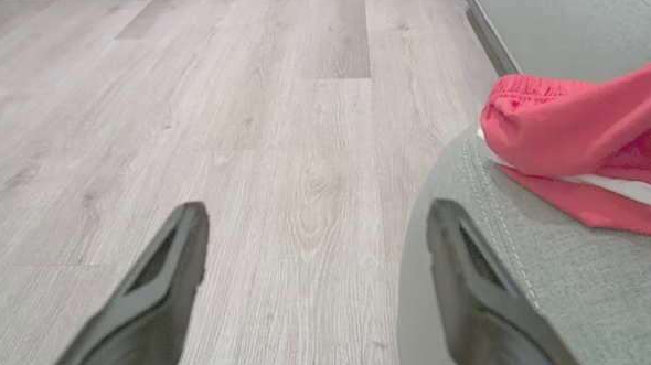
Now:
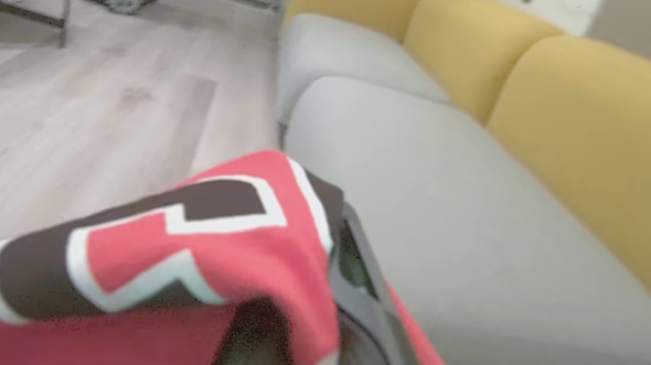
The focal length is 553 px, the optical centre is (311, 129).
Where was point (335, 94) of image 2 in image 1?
out of view
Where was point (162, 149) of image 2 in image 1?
[333, 21]
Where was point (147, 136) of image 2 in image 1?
[315, 13]
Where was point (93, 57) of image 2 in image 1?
out of view
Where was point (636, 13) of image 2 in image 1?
out of view
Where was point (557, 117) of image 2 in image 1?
out of view
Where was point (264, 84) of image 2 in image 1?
out of view
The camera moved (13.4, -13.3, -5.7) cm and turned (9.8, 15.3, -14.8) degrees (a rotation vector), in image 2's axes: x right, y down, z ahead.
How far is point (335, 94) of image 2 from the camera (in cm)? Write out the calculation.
Match in image 1: out of view, so can't triangulate
Estimated depth ≈ 150.3 cm
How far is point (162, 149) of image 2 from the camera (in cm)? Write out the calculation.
Match in image 1: (333, 21)
Lens distortion: small
With the camera's turn undone = (333, 21) rotated by (-9.8, -15.3, 14.8) degrees = (200, 105)
Shift in y = 105 - 149 = -44 px
Pixels from centre = 105 - 129 = -24 px
Depth = (focal length * move down - pixels from centre * move ahead) / shift = (553 * (-13.3) - (-24) * (-5.7)) / (-44) = (-7354.9 - 136.8) / (-44) = -7491.7 / (-44) = 170.3 cm
